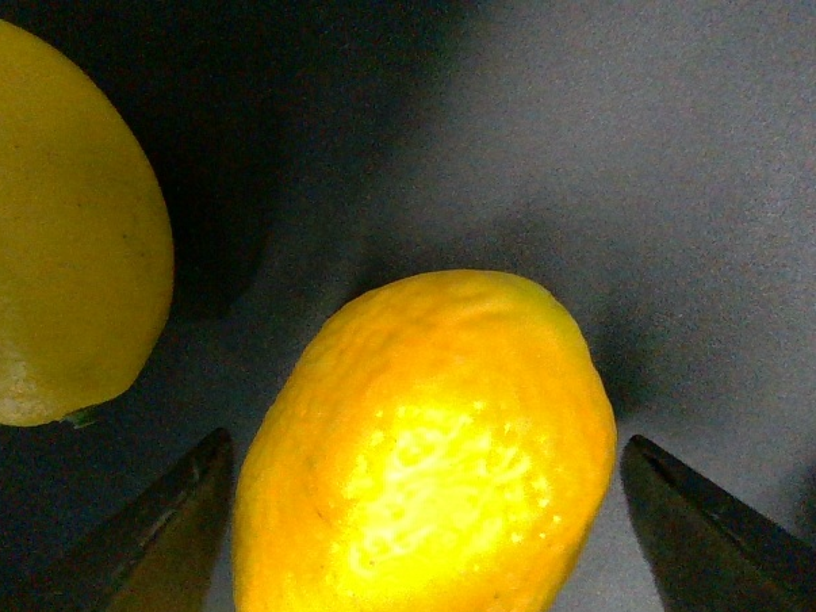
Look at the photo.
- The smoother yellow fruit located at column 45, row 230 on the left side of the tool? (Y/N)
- Y
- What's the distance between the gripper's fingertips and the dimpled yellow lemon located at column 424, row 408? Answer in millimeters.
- 34mm, roughly.
